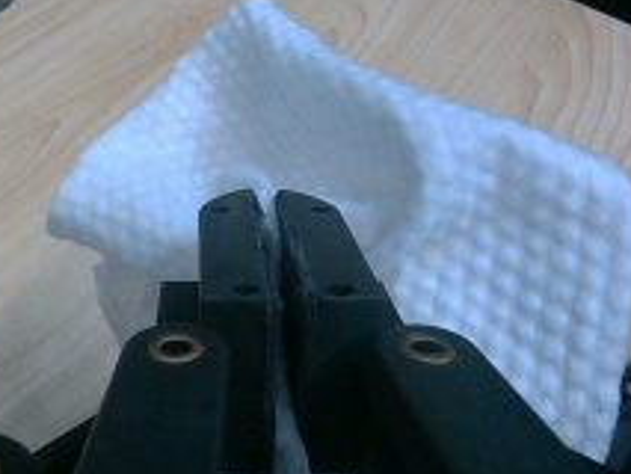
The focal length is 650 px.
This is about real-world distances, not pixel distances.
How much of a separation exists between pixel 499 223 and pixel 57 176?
0.199 meters

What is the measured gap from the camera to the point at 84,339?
0.217m

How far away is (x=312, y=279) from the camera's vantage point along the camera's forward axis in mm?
84

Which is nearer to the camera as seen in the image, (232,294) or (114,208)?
(232,294)

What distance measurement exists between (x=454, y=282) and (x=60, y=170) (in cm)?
19.8

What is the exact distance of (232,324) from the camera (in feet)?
0.260

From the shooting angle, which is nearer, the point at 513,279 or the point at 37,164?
the point at 513,279

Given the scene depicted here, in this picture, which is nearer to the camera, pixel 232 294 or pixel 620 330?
pixel 232 294

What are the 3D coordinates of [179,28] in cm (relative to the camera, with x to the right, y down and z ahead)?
(-7.2, -11.1, 33.2)

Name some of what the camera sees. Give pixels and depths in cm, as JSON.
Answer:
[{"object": "white textured wipe", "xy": [481, 238], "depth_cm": 11.6}]

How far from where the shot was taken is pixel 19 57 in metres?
0.293

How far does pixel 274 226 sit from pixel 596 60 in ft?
1.123

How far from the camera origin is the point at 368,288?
0.270 feet

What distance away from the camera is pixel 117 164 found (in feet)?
0.427

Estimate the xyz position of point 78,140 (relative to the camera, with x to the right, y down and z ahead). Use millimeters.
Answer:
(-104, -42, 270)

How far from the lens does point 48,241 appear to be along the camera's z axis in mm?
237

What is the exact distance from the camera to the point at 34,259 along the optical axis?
9.08 inches

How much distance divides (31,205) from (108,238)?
0.438 ft
